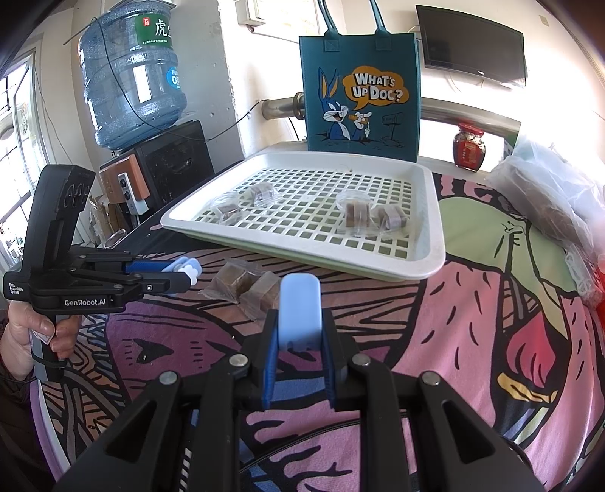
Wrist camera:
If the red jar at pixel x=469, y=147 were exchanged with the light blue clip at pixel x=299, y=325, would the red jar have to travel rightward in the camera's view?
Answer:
no
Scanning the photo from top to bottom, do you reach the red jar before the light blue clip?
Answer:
yes
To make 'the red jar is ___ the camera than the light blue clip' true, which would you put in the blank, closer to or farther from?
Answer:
farther from
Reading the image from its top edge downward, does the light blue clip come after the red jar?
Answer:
yes
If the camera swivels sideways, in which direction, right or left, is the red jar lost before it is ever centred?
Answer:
left
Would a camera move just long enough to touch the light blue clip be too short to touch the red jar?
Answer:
yes
